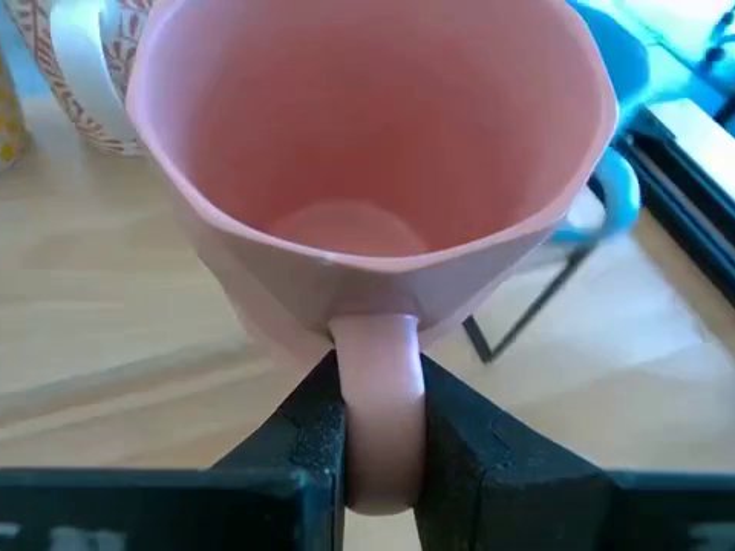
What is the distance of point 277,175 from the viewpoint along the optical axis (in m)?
0.145

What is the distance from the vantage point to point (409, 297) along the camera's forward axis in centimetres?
8.5

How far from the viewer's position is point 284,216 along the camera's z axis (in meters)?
0.157

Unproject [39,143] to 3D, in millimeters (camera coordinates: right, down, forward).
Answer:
(-186, -75, 264)

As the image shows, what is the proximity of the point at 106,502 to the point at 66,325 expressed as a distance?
8.12 inches

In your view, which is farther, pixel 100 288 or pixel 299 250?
pixel 100 288

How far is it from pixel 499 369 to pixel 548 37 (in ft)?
1.059

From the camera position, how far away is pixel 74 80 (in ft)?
0.613

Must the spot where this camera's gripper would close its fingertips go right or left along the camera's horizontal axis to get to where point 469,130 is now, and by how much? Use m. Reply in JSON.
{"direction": "right", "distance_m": 0.025}

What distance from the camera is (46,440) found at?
31.0 centimetres

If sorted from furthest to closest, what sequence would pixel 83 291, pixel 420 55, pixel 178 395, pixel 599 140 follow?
pixel 178 395, pixel 83 291, pixel 420 55, pixel 599 140

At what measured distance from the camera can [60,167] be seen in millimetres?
256

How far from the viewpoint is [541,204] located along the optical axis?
0.103 m

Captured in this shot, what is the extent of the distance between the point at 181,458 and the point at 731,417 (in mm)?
414

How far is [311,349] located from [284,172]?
0.061 m

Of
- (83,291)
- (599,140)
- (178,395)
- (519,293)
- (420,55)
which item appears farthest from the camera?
(519,293)

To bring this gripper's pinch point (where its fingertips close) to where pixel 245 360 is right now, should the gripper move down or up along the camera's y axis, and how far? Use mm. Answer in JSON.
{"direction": "down", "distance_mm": 44}

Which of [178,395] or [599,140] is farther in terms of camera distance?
[178,395]

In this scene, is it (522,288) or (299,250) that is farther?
(522,288)

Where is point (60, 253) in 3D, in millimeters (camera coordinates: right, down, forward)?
(-148, -11, 226)

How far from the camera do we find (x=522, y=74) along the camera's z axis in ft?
0.369

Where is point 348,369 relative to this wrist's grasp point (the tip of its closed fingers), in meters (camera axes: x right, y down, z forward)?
(-0.004, -0.004, -0.025)

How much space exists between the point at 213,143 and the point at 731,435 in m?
0.446

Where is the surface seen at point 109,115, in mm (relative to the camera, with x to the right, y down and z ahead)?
(-117, -72, 215)

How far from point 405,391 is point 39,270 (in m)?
0.212

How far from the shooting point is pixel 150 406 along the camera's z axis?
33.5cm

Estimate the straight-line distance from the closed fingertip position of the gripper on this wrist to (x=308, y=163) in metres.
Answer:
0.070
